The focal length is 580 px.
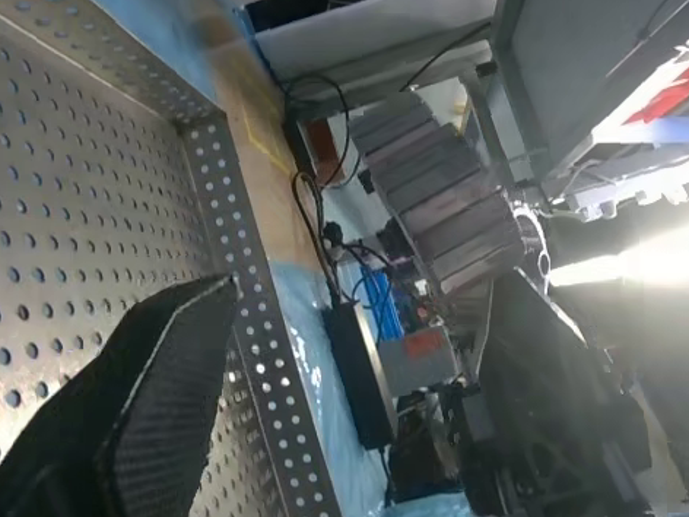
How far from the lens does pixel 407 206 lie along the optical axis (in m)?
0.201

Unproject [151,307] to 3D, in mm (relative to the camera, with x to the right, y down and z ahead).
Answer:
(-28, 7, 84)

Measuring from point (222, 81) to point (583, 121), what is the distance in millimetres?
439

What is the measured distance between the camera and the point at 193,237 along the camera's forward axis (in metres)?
0.405

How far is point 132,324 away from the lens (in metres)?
0.081

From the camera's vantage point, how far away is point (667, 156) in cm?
97.8

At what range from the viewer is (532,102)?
0.962m

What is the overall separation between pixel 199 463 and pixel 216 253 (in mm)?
355

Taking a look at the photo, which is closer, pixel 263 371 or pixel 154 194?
pixel 154 194

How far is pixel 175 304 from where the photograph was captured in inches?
3.23

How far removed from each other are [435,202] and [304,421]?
27.3 centimetres

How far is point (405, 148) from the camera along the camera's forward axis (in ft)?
0.694

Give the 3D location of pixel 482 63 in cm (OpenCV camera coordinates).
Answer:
(27.6, -39.1, 112.7)

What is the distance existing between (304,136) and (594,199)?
553 mm

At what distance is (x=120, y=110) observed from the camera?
346mm

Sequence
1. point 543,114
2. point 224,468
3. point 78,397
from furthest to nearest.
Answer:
point 543,114 → point 224,468 → point 78,397

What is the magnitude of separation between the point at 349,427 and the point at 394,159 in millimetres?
607

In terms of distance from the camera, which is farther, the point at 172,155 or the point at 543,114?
the point at 543,114

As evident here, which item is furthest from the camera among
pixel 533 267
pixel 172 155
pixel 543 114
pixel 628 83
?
pixel 543 114

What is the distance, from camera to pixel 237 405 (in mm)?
392

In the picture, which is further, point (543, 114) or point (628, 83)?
point (543, 114)

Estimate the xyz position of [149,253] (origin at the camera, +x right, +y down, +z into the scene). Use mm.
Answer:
(-110, -3, 329)

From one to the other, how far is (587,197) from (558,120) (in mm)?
254
